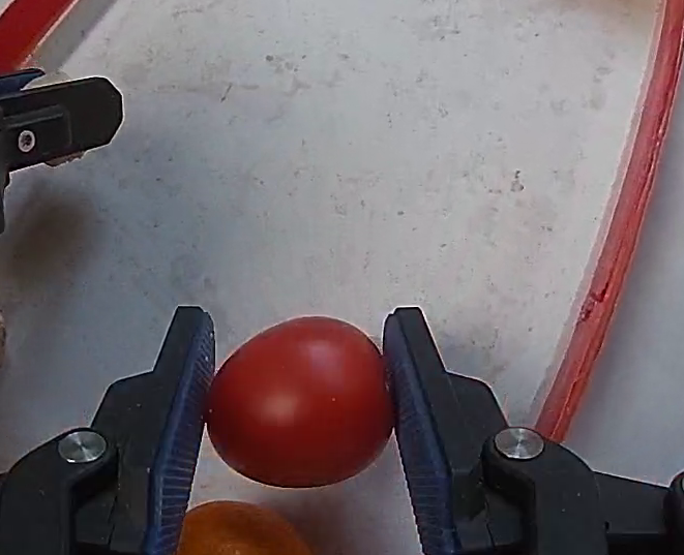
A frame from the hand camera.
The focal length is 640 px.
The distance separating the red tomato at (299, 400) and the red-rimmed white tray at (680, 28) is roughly 0.126 meters.
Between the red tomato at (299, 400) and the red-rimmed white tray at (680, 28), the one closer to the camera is the red tomato.
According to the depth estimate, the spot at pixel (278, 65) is 0.187 meters from the camera.
